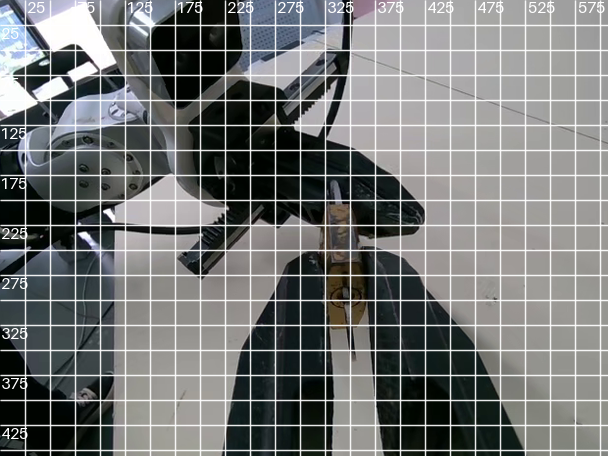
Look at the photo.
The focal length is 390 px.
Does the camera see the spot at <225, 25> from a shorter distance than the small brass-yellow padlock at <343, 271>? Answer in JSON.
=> {"answer": false}
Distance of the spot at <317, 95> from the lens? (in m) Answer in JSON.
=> {"answer_m": 0.185}
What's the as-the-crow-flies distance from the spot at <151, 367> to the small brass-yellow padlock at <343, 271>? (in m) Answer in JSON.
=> {"answer_m": 0.211}
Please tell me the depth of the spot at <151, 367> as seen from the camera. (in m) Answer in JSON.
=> {"answer_m": 0.252}
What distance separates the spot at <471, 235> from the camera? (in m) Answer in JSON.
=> {"answer_m": 0.250}
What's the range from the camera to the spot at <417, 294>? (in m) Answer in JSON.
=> {"answer_m": 0.074}
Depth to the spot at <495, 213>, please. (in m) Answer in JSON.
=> {"answer_m": 0.259}
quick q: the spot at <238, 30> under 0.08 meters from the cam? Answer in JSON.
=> {"answer": false}
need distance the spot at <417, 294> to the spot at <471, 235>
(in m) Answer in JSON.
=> {"answer_m": 0.197}
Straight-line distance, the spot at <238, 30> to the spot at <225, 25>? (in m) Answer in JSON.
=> {"answer_m": 0.008}
